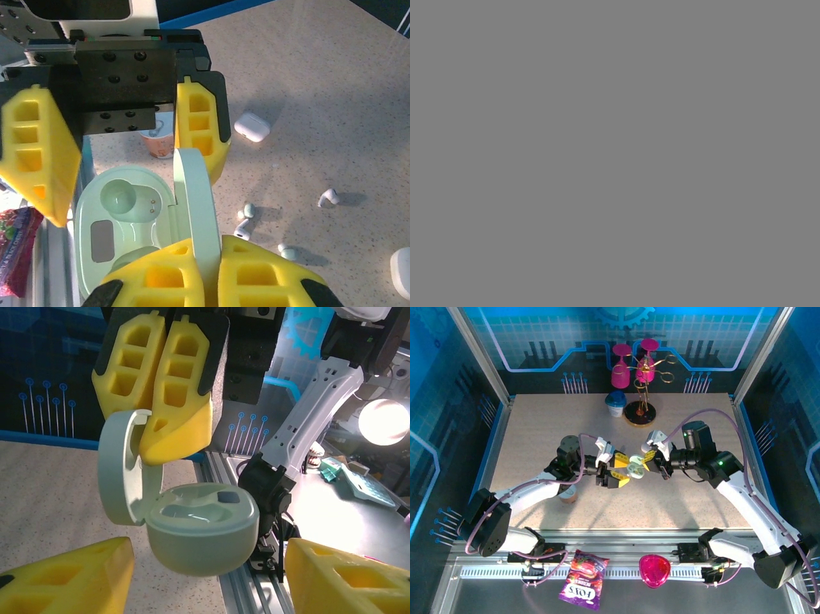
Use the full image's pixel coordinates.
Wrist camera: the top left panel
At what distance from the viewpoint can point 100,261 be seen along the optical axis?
0.105m

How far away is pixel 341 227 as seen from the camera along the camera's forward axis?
0.357 metres

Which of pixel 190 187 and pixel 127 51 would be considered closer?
pixel 190 187

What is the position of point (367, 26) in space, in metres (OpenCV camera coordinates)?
(0.378, -0.294, 0.599)

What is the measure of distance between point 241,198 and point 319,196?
0.376ft

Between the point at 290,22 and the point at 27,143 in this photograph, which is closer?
the point at 27,143

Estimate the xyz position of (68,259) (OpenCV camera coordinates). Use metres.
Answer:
(-0.196, 0.152, 0.372)

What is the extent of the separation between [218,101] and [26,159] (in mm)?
94

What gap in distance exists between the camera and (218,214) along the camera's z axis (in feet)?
1.270

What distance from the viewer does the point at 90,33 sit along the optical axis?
145mm

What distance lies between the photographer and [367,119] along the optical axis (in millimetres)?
454

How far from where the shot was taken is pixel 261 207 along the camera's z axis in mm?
386

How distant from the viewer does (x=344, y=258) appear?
0.336 meters

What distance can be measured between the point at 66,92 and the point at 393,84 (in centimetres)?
56.5

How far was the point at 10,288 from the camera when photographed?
332mm

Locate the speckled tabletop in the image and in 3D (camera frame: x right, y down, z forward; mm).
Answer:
(339, 91), at (258, -118, 497)

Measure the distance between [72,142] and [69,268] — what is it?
0.300 metres
